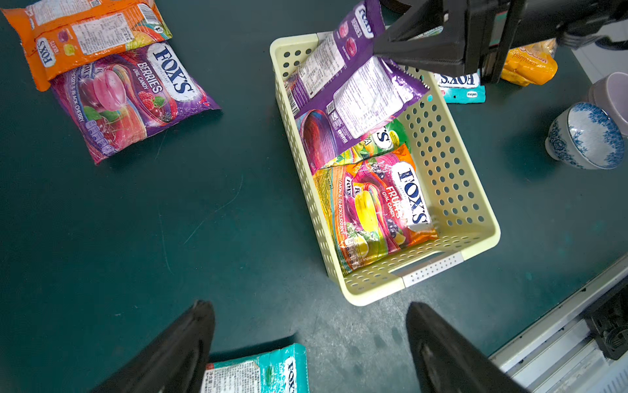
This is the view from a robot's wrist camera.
What is the remaining forward travel for the fingers to reach the teal packet @ [273, 371]?
Answer:
2.7 inches ahead.
pointing line of jaws within 2 inches of the buried orange packet @ [378, 217]
Write 1 for yes and 0 for no.
Answer:
0
Approach-axis distance from fingertips to the buried orange packet @ [378, 217], please.
Answer:
About 7.4 inches along the axis.
After a 3 inches push forward along its pointing axis, is the end effector still shy of the pale yellow-green basket @ [459, 208]? Write 1 for yes and 0 for no.
Answer:
1
